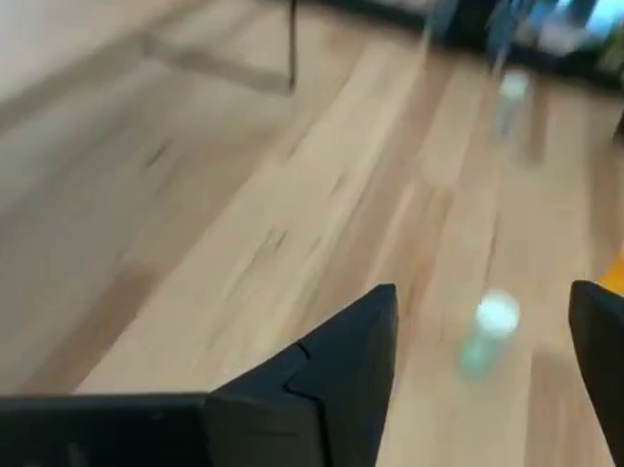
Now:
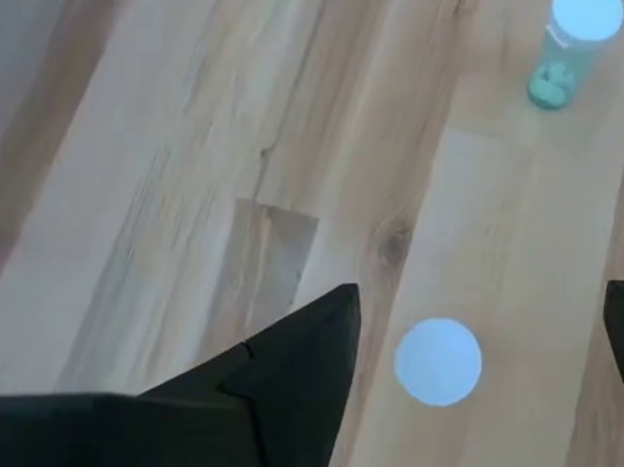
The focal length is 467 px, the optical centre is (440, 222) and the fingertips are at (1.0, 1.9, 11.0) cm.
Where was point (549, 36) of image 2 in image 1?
[475, 327]
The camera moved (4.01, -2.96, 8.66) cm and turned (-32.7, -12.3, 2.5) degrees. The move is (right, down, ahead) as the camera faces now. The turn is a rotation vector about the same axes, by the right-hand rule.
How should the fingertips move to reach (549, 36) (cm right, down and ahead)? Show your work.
Same point in image 1: (475, 327)
Lens distortion: small
With the camera's turn undone = (475, 327) rotated by (32.7, 12.3, -2.5) degrees = (584, 45)
Parallax in x = 584 - 549 = 35 px
Pixels from centre = 584 - 440 = 144 px
Depth = (focal length * move right - pixels from centre * move ahead) / parallax = (467 * 4.01 - 144 * 8.66) / 35 = (1872.67 - 1247.04) / 35 = 625.63 / 35 = 17.9 cm
Right of the camera = (x - centre x) * depth / focal length = (549 - 440) * 17.9 / 467 = 4.2 cm
Down from the camera = (y - centre y) * depth / focal length = (36 - 222) * 17.9 / 467 = -7.1 cm
Offset = (right, down, depth) - fingertips = (4.2, -7.1, 17.9) - (1.0, 1.9, 11.0) = (3.2, -9.0, 6.9) cm
If I closed now, would that point be between the fingertips? no
